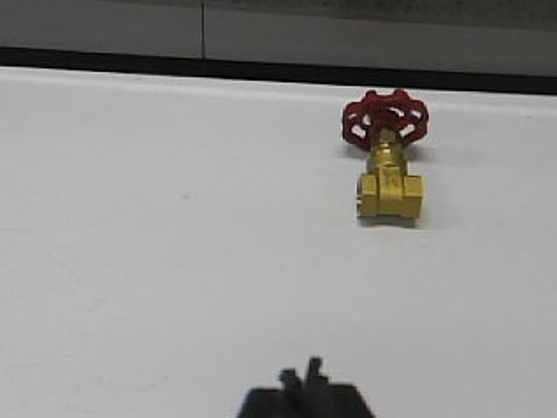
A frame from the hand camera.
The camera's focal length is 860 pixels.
Question: distance from camera to the spot at pixel (459, 144)? A rough figure will do.
Answer: 54 cm

Question: distance from camera to the spot at pixel (86, 14)? A rough figure will do.
Answer: 55 cm

Question: distance from camera to the spot at pixel (317, 367)? A rough figure will do.
Answer: 41 cm

Question: distance from camera to the spot at pixel (304, 295)? A rough figure will do.
Answer: 44 cm

